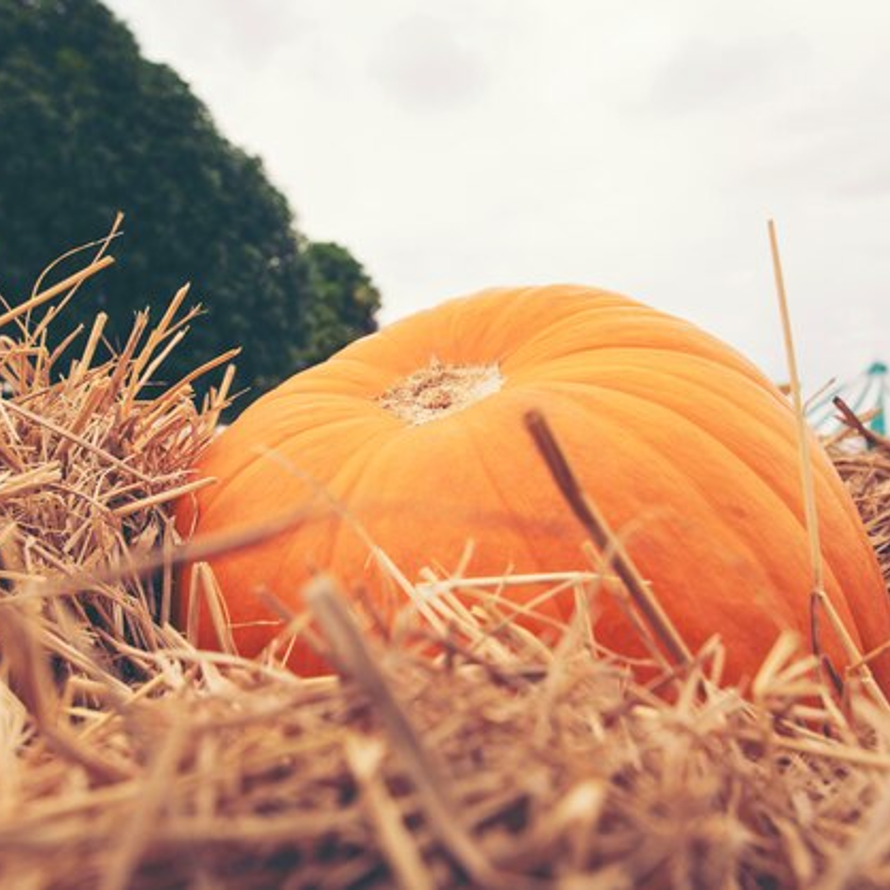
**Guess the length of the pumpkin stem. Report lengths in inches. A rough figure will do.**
Around 3 in long.

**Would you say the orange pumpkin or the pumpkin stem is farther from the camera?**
The pumpkin stem, I'd say.

